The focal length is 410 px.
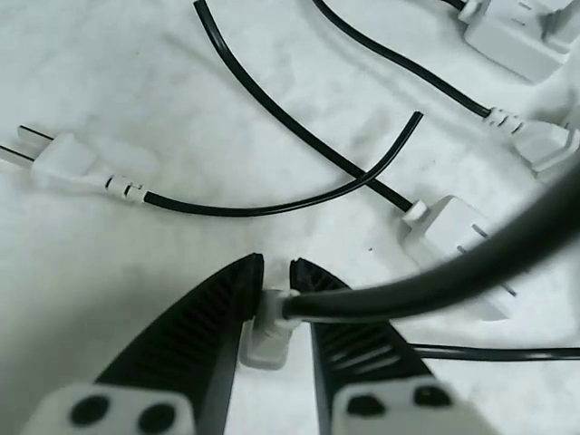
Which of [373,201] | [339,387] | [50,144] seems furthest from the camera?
[373,201]

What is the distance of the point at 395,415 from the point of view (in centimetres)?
7.4

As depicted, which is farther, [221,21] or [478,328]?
[221,21]

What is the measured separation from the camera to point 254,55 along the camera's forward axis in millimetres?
198

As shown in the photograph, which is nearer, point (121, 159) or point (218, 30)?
point (121, 159)

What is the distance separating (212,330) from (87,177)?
94mm

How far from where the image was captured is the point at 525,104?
0.702 feet

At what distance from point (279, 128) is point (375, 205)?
5.6 cm

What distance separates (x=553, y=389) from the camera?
17.0 cm

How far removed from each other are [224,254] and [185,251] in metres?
0.01

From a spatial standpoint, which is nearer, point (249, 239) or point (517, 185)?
point (249, 239)

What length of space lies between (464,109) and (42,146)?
0.19m

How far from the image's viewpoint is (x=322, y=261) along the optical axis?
17.1 cm

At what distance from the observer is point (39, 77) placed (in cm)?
17.9

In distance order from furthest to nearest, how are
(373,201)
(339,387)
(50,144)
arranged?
(373,201), (50,144), (339,387)

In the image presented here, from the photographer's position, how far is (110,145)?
0.570ft

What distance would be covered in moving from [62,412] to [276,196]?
0.392 feet

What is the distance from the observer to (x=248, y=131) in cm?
18.5

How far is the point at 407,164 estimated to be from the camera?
0.630ft

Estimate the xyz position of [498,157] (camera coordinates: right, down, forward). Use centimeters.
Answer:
(10.4, -2.7, 20.1)

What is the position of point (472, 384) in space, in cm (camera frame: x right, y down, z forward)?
(7.5, 6.9, 16.5)

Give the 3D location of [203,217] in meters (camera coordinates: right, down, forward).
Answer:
(-0.034, 0.002, 0.170)

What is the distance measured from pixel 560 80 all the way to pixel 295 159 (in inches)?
6.19
